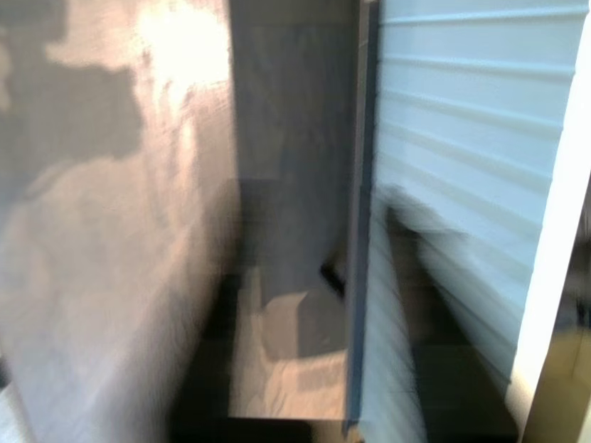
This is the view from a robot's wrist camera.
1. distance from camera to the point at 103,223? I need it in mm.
551
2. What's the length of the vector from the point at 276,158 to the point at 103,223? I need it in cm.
22.9
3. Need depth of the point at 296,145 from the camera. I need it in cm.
58.7
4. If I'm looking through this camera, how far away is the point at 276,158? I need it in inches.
23.1
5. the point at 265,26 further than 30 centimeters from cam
yes
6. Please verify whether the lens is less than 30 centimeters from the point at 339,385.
no
